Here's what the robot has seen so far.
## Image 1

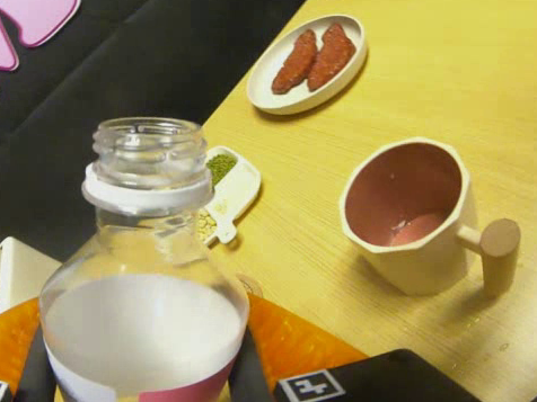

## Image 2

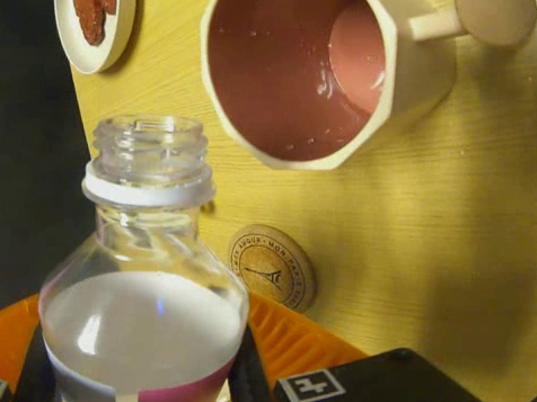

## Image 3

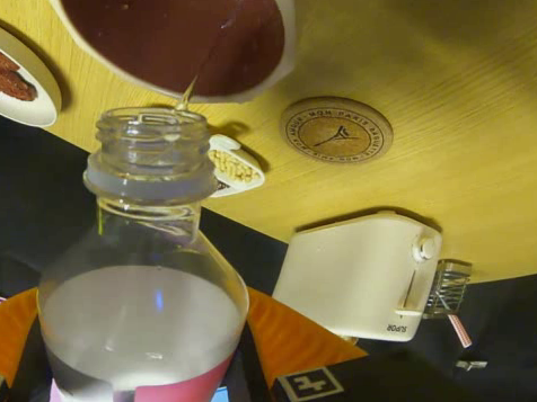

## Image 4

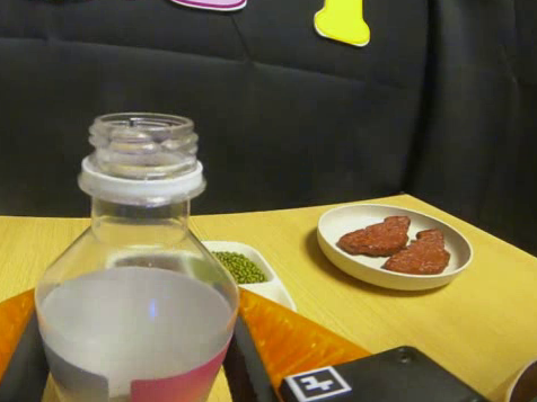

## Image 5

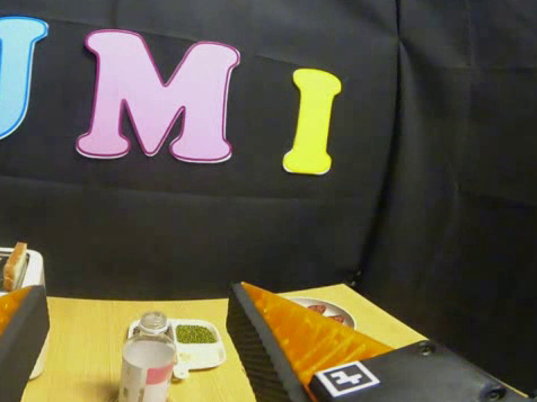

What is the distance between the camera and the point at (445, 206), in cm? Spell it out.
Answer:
One hundred six centimetres
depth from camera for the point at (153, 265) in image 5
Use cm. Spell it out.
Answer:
Seventy-nine centimetres
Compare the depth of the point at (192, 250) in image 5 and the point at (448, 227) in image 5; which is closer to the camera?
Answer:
The point at (192, 250) in image 5
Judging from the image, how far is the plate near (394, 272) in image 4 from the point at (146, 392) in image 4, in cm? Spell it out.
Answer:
Thirty-two centimetres
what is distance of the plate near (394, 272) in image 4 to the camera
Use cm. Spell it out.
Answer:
Thirty-seven centimetres
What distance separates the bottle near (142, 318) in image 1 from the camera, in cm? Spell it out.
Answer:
Nine centimetres
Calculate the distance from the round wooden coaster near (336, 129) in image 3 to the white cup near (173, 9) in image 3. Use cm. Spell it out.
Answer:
Nineteen centimetres
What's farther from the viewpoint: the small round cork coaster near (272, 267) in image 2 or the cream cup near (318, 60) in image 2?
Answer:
The small round cork coaster
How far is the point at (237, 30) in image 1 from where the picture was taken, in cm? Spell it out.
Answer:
Seventy-three centimetres
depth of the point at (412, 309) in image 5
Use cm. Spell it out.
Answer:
One hundred eleven centimetres
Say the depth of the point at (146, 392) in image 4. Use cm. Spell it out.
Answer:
Nine centimetres
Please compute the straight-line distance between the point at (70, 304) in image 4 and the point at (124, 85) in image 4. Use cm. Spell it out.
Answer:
Forty-five centimetres
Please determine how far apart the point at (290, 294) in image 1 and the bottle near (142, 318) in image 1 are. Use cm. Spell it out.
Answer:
Twenty-six centimetres
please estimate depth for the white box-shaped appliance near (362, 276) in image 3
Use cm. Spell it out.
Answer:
Thirty-seven centimetres
